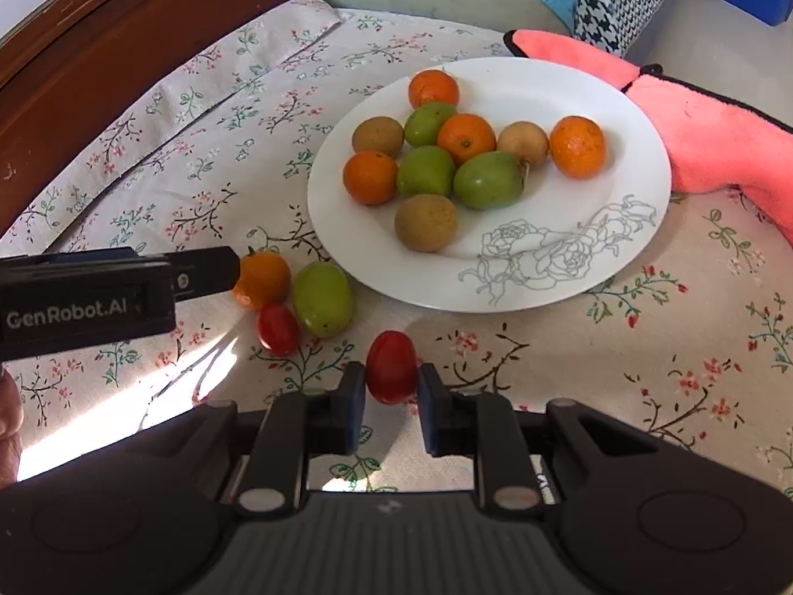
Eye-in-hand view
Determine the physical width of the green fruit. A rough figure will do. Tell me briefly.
28 mm, roughly.

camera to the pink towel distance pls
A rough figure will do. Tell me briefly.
Depth: 166 mm.

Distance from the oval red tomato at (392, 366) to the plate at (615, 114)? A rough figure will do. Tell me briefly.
Estimated: 205 mm.

